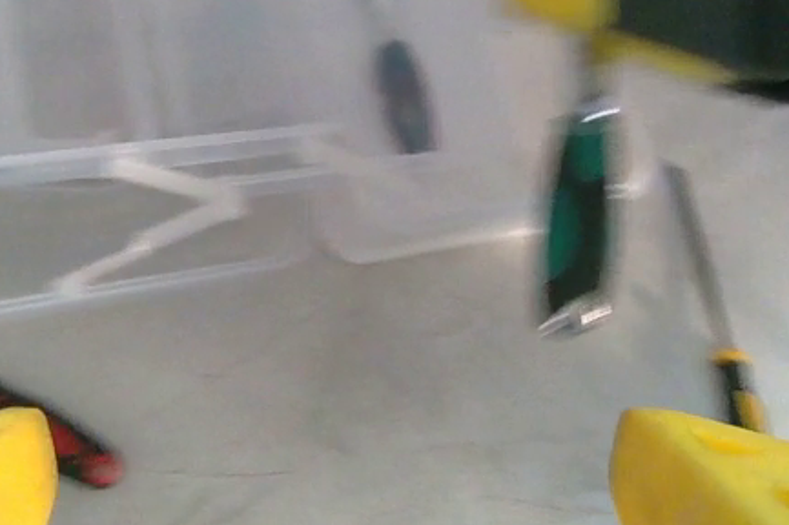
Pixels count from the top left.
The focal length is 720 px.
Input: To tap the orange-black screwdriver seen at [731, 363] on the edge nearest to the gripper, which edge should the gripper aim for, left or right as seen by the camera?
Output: Left
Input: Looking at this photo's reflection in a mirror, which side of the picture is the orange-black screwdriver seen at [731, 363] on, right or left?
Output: Left
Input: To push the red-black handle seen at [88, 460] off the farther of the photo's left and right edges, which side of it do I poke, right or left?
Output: Left
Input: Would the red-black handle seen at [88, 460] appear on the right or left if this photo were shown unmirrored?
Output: Left
